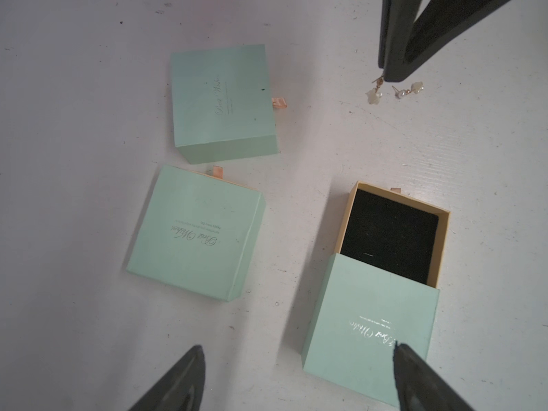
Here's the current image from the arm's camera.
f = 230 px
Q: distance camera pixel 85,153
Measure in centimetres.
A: 24.9cm.
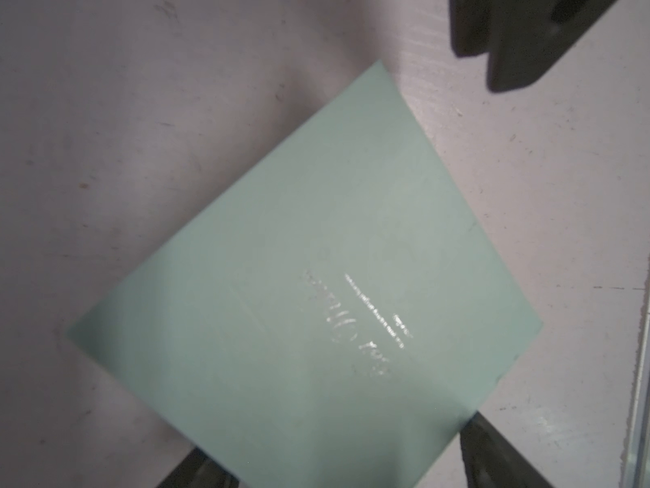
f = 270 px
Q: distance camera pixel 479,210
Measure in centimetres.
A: 12.0cm.
